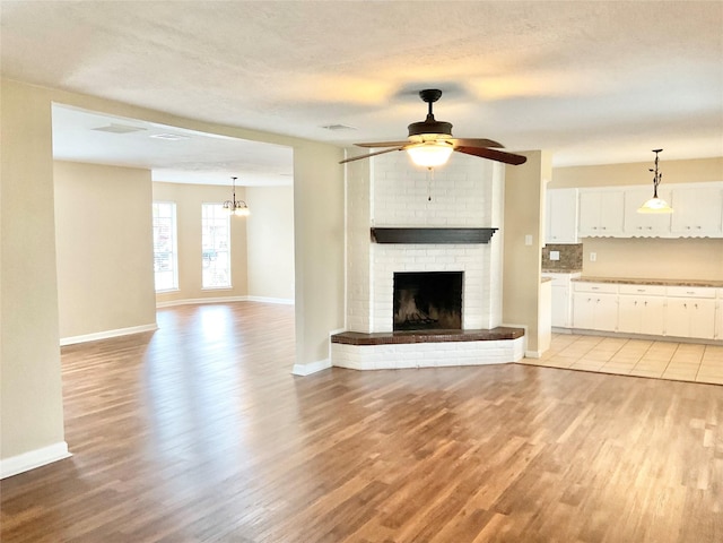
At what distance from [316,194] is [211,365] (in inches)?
93.3

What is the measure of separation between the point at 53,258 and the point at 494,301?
4.80 meters

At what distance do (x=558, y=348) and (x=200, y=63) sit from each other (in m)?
5.82

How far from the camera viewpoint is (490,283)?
6.69m

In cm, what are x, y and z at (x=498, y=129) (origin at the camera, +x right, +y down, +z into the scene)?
(130, -134, 524)

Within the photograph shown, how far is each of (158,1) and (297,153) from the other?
3.63 meters

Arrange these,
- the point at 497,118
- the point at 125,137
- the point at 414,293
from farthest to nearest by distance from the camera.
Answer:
1. the point at 414,293
2. the point at 125,137
3. the point at 497,118

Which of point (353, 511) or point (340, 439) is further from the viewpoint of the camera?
point (340, 439)

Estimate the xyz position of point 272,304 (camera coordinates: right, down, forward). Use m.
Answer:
(-1.90, 0.72, 11.89)

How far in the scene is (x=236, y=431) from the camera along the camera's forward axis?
4301 millimetres

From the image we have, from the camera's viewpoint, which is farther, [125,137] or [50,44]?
[125,137]

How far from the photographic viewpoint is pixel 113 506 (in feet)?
10.2

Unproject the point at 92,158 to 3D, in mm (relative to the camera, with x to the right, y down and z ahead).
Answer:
(-3635, -1517, 7473)

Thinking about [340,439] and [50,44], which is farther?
[340,439]

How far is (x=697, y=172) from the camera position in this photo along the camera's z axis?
7445 mm

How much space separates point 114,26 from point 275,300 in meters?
9.87

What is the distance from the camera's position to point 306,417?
15.1ft

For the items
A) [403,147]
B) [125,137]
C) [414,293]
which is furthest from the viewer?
[414,293]

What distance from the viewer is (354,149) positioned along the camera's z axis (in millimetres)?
6430

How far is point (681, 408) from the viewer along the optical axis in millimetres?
4832

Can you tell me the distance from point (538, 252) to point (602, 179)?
2.36 m

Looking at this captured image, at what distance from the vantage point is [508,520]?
2.93 meters

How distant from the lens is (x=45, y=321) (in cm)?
375
